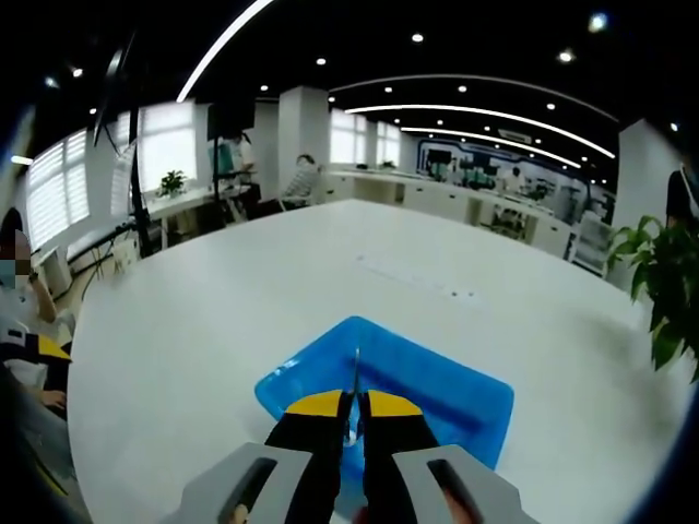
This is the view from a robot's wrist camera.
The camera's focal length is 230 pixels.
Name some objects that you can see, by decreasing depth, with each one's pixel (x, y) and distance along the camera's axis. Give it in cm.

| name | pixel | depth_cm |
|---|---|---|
| black monitor | [435, 156] | 453.4 |
| black monitor | [480, 159] | 396.7 |
| green leafy plant | [172, 183] | 206.7 |
| white desk | [544, 231] | 161.7 |
| white desk | [161, 209] | 138.7 |
| black monitor | [224, 119] | 124.5 |
| blue plastic tray | [469, 408] | 16.3 |

